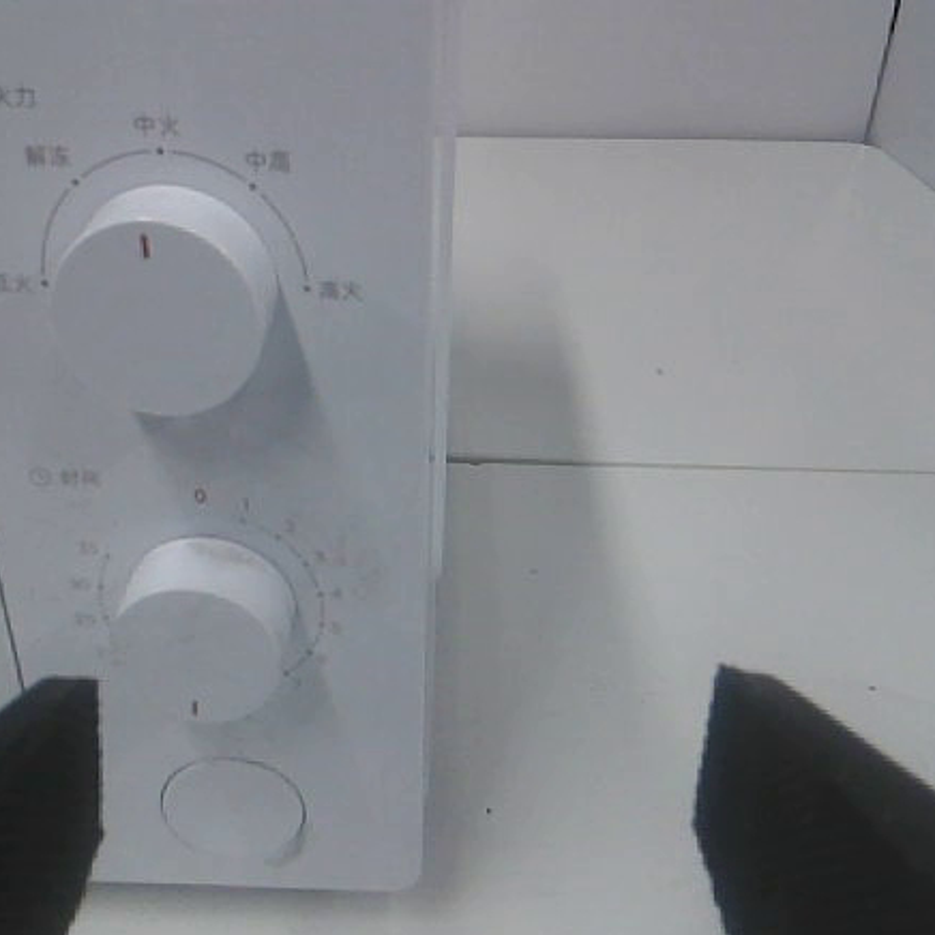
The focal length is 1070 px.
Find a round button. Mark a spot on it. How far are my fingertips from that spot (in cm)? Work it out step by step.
Where the fingertips would meet: at (402, 752), depth ~ 12.0 cm
Round button: at (232, 811), depth ~ 26.5 cm
Forward = object depth - fingertip depth = 26.5 - 12.0 = 14.5 cm
Right of the fingertips ~ -4.2 cm
Down from the fingertips ~ 5.2 cm
Distance = sqrt(forward**2 + right**2 + down**2) = sqrt(14.5**2 + (-4.2)**2 + 5.2**2) = 16.0 cm
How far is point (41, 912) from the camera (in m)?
0.102
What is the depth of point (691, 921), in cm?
29.3
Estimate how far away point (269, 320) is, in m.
0.190
